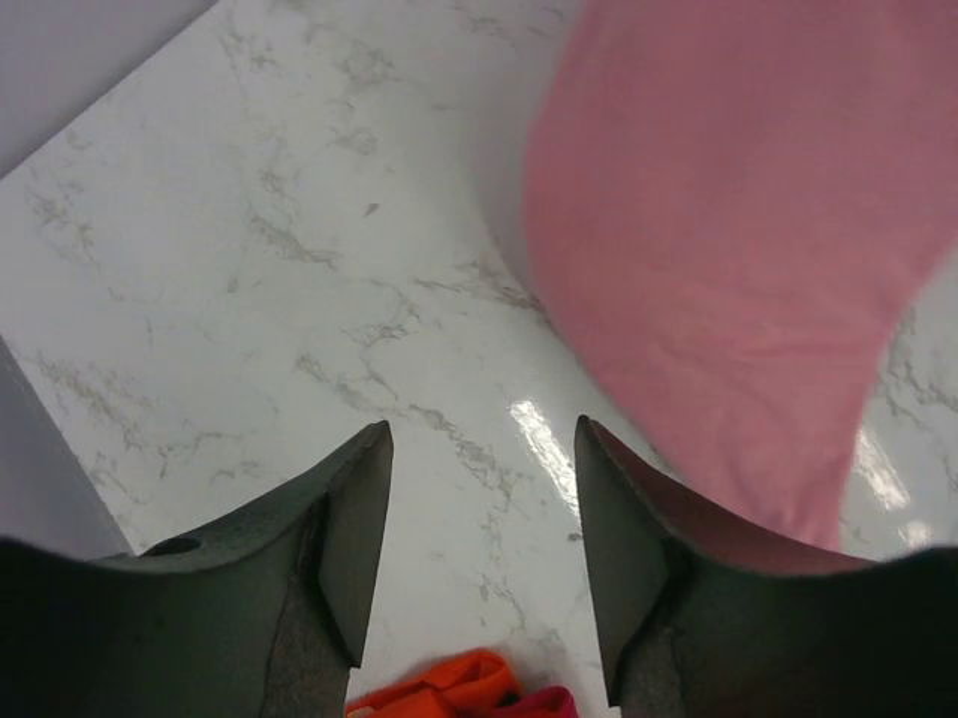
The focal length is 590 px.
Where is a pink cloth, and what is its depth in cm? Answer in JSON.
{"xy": [743, 178], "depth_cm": 34.5}
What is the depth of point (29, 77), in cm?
36.3
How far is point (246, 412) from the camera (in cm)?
40.6
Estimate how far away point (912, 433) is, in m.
0.34
